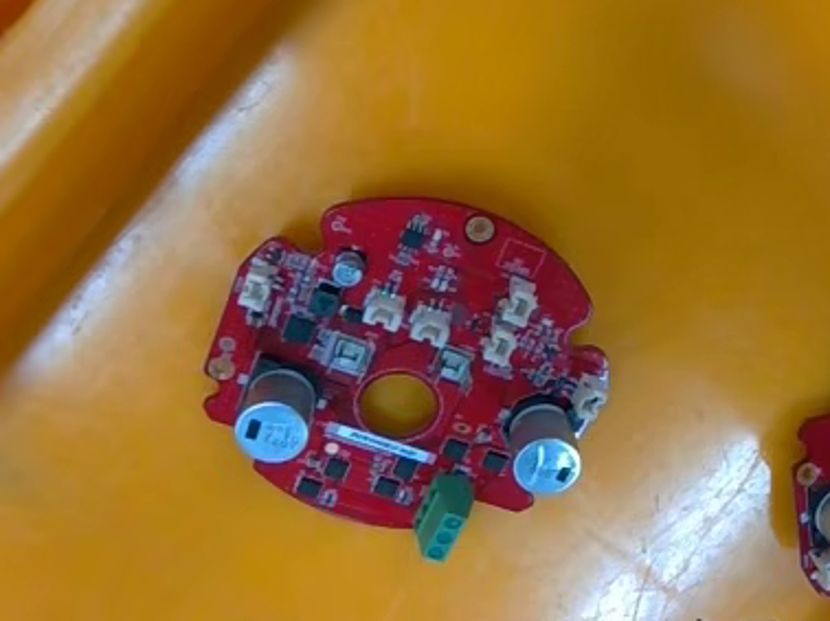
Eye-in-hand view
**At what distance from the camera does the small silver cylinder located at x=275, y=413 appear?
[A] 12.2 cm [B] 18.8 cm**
B

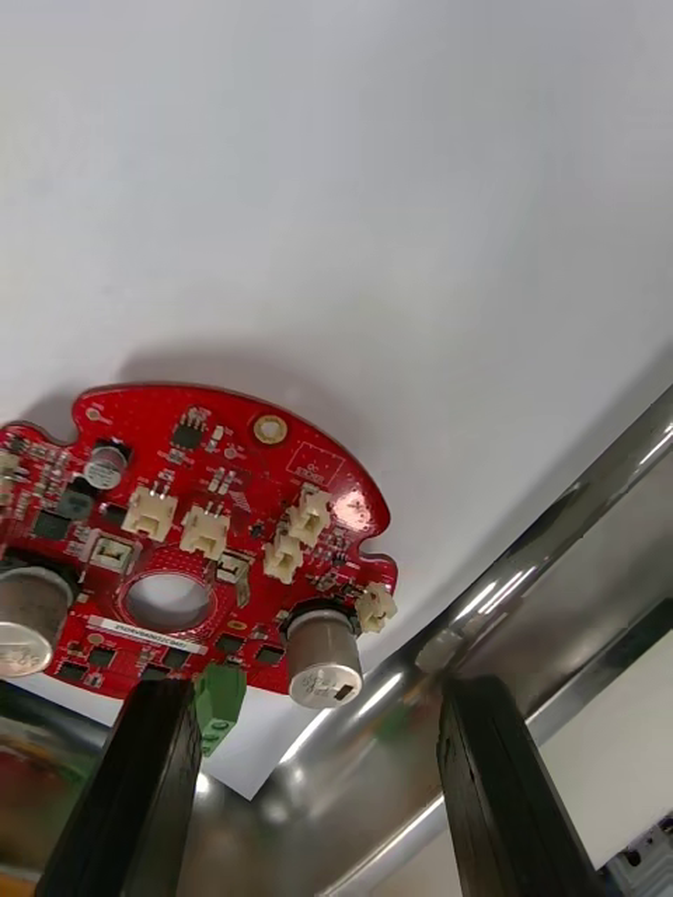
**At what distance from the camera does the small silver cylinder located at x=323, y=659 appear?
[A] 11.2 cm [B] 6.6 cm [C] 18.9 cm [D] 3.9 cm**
A

